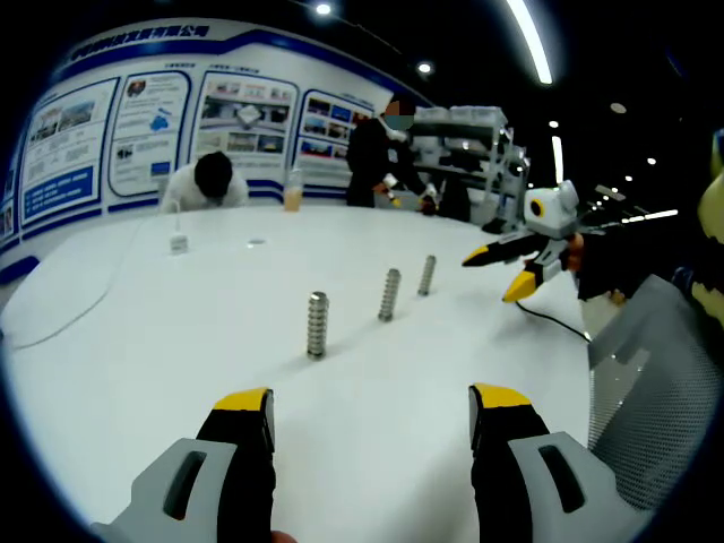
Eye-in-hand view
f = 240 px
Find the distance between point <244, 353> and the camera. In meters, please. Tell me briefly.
Approximately 0.18 meters.
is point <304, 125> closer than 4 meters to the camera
Yes
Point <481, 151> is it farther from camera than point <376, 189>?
Yes
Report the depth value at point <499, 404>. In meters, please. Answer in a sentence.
It's about 0.08 meters away.
